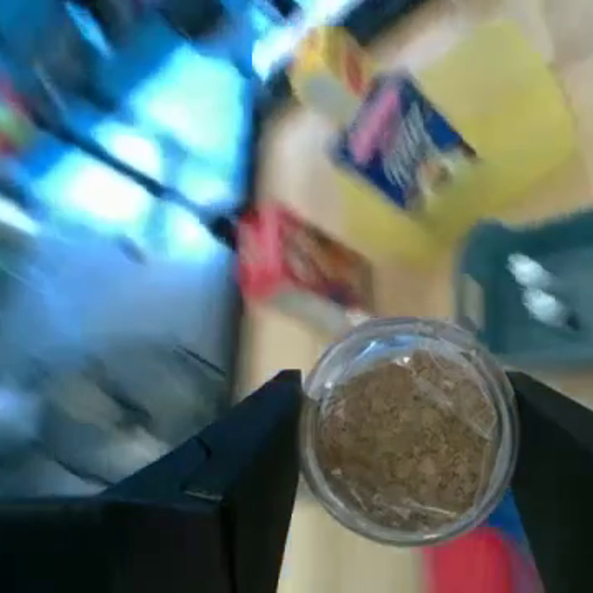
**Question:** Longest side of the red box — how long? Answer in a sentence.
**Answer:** I'd guess 12.2 cm.

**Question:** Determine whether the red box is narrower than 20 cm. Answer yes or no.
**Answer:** Yes

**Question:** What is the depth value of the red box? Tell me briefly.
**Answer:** About 41.8 cm.

